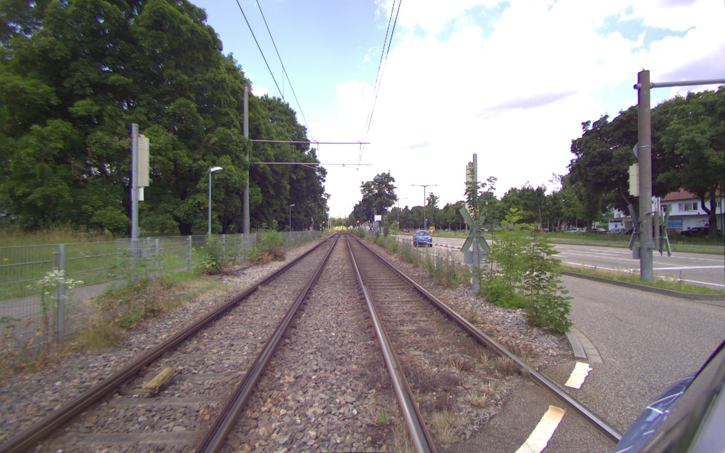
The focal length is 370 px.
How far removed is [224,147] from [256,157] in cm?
879

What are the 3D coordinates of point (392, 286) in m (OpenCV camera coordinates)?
(1.02, 1.79, 10.84)

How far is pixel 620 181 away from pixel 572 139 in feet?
24.7

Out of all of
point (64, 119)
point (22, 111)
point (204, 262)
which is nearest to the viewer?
point (204, 262)

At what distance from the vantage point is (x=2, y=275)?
9.29 metres

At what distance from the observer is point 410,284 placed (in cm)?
1080

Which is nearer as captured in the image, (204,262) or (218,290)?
(218,290)

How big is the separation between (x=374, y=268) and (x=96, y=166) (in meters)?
17.2

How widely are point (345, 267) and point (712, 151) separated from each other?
29.4 m

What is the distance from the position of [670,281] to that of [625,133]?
34802mm

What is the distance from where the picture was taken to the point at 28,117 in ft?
68.6

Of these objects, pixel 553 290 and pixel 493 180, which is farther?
pixel 553 290

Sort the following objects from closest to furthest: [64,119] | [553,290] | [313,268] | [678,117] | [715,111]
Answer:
[553,290] → [313,268] → [64,119] → [715,111] → [678,117]

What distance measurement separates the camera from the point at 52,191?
17.5 m

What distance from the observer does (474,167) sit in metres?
9.35

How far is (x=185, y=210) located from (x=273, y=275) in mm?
10262

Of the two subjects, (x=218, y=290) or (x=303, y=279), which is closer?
(x=218, y=290)

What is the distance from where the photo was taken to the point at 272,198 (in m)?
41.1

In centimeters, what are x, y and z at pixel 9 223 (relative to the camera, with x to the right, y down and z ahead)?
(-2969, 10, 3198)

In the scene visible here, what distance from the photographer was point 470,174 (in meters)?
9.11

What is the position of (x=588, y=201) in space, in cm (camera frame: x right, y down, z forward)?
(3556, -304, 5778)

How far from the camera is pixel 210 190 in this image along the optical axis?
2129cm

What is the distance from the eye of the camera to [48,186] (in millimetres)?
17847
